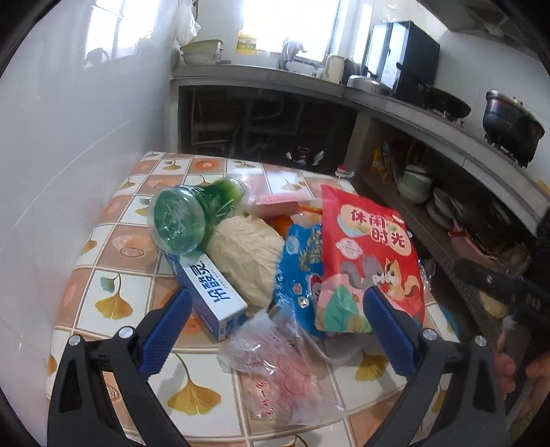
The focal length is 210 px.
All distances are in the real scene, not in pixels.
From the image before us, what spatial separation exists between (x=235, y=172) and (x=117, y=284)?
376mm

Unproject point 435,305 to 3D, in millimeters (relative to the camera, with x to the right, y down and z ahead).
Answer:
(270, 127, 263)

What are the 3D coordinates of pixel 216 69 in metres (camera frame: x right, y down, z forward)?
(-0.284, -0.784, 0.777)

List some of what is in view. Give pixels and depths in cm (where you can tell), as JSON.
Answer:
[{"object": "crumpled clear plastic bag", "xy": [278, 371]}, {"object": "green plastic bottle", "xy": [187, 220], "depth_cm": 19.7}, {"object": "tiled table", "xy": [113, 272], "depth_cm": 22.1}, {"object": "red snack bag", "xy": [370, 261], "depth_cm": 20.1}, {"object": "blue-and-white box", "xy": [210, 292], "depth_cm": 19.3}, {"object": "blue wrapper", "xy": [297, 272], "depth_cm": 21.1}]

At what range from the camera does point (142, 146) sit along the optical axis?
0.583 metres

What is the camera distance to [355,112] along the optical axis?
3.412 ft

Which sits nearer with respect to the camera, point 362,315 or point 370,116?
point 362,315

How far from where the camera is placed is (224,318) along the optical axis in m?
0.175

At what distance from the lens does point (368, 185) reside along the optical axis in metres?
1.107

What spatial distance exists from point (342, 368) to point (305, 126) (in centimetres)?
146.6

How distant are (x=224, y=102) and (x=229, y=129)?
0.682 feet

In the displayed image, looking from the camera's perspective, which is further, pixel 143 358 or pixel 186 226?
pixel 186 226

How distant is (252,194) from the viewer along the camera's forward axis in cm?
43.3

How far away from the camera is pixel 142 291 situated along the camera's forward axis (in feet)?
0.710

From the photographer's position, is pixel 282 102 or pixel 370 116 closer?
pixel 370 116

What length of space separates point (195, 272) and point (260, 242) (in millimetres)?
78

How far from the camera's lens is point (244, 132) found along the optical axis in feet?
4.409

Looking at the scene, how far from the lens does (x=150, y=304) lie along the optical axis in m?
0.208
